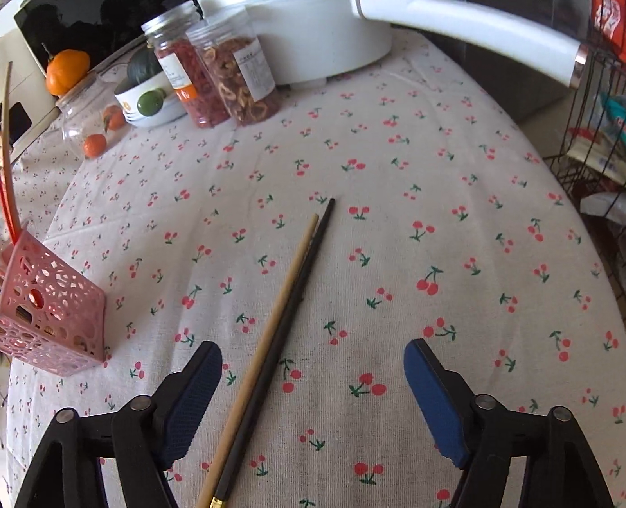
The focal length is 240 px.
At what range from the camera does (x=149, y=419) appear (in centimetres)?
6.3

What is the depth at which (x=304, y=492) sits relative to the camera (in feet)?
0.355

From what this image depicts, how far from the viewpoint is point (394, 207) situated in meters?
0.180

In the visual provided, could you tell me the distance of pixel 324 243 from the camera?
0.178 meters

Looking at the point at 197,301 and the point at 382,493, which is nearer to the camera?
the point at 382,493

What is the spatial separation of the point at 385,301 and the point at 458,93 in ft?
0.763

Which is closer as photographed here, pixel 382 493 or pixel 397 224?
pixel 382 493

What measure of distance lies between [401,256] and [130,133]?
42.3 centimetres

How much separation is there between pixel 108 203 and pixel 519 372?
1.291 feet

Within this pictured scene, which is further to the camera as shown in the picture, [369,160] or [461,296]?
[369,160]

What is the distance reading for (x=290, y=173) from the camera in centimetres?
21.6

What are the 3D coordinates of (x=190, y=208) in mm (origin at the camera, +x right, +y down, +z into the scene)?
(-104, -45, 224)

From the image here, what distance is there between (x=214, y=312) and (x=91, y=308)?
11.8 cm

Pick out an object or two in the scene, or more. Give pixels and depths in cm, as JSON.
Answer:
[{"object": "cherry-print tablecloth", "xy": [449, 203], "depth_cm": 17.2}, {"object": "black chopstick", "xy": [289, 312], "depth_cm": 15.8}, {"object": "wooden chopstick", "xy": [267, 339], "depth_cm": 15.2}]

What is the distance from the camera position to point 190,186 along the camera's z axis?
9.38 inches

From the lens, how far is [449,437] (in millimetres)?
65

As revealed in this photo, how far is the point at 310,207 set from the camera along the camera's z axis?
195 millimetres

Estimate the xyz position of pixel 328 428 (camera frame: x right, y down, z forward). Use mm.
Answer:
(7, 80, 124)
